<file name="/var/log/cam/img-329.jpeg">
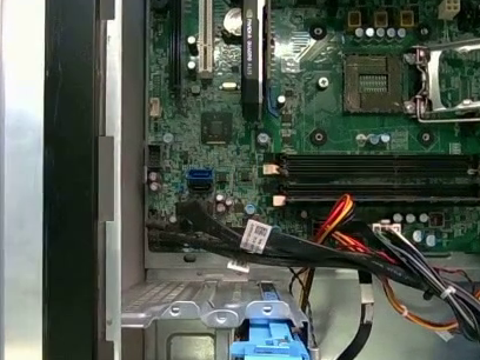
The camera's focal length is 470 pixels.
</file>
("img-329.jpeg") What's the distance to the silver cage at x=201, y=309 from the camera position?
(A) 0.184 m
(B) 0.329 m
A
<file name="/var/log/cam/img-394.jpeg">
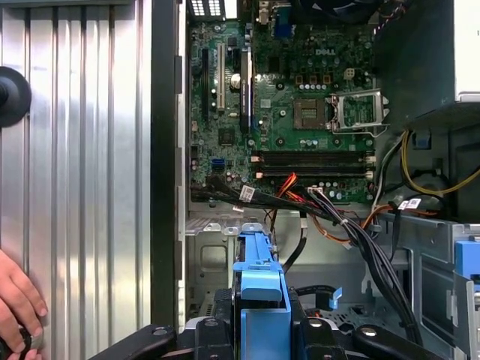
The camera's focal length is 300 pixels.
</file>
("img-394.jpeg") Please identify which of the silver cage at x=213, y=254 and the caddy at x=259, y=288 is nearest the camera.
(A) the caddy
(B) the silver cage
A
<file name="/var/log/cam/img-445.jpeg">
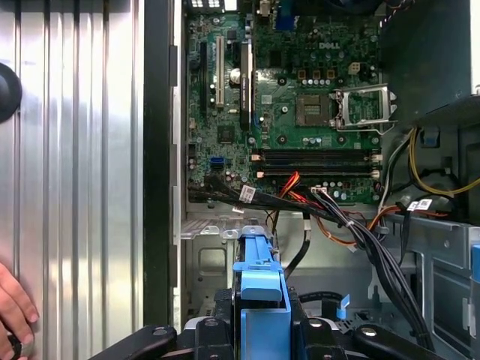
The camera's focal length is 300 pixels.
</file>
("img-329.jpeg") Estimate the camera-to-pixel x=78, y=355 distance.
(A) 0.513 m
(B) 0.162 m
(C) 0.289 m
B
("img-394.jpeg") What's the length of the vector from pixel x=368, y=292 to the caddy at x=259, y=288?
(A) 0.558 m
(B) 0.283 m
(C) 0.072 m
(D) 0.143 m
B
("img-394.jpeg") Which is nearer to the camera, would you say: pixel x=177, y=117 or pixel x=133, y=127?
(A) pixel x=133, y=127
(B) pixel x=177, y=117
B
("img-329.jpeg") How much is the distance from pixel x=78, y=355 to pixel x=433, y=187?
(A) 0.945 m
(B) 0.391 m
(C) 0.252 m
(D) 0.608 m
C
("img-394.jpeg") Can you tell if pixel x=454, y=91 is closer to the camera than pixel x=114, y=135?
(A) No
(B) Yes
B
